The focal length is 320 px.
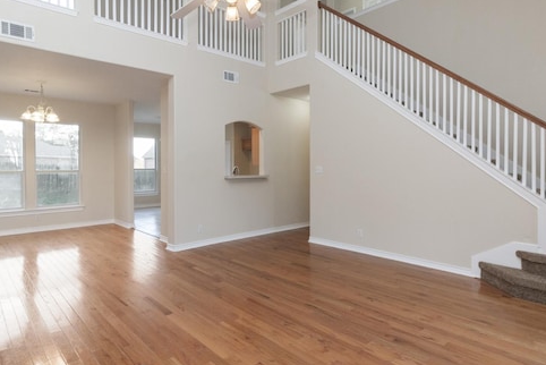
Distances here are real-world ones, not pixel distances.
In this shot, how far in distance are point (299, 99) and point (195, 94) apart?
93.0 inches

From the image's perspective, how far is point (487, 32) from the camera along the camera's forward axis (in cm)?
478

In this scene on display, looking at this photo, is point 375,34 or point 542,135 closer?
point 542,135

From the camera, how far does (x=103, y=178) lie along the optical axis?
688 centimetres

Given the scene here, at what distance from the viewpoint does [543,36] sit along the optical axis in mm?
4355

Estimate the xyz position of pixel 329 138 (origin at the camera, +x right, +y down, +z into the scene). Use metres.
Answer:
(0.86, -0.69, 5.05)

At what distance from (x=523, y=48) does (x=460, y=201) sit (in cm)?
244

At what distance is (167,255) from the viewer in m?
4.52

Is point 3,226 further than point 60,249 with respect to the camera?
Yes

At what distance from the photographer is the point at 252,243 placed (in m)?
5.28

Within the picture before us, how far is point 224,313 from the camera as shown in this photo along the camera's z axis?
278cm

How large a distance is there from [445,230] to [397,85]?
2281 millimetres

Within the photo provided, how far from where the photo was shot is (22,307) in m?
2.77

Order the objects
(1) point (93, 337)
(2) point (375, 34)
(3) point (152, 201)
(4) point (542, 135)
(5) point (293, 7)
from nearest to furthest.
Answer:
(1) point (93, 337)
(4) point (542, 135)
(2) point (375, 34)
(5) point (293, 7)
(3) point (152, 201)

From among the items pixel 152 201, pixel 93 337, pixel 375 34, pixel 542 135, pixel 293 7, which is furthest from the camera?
pixel 152 201

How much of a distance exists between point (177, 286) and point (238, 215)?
229 cm

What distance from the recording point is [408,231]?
4314mm

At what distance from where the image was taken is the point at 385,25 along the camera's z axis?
5.97m

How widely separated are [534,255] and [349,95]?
9.38 feet

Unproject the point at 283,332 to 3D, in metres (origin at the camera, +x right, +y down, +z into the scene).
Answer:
(0.07, 1.15, 2.47)

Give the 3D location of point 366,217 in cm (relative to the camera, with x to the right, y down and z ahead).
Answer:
(133, 50, 471)

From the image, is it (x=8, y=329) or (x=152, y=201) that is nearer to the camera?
(x=8, y=329)

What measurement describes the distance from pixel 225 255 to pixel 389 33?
489 centimetres
